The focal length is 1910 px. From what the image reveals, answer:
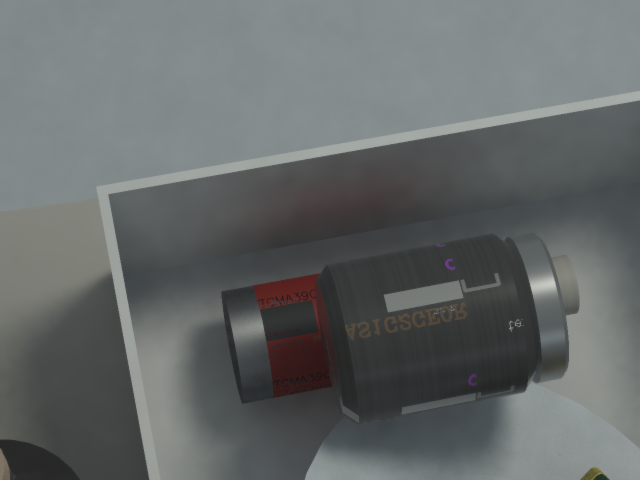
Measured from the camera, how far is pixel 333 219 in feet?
3.167

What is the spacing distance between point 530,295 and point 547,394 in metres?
0.114

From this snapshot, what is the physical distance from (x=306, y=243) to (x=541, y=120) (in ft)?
0.515

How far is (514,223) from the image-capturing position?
99.9cm

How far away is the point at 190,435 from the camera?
953 millimetres

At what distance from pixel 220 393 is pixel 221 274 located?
63mm

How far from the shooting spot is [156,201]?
891 mm

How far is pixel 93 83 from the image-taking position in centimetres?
203.2

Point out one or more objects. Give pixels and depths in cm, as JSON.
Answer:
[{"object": "jar", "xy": [441, 325], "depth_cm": 82.8}]

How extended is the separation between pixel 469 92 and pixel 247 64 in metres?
0.240

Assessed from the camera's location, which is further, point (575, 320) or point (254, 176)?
point (575, 320)

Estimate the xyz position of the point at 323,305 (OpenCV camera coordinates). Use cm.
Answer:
(0.2, 2.9, 84.5)

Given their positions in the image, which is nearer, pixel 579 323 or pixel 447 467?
pixel 447 467

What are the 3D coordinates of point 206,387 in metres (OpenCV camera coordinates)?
(-0.057, 0.074, 0.962)

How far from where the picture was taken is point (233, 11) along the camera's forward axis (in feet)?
6.786

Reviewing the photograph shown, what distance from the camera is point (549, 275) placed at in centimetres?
83.8

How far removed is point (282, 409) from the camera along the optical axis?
960 millimetres
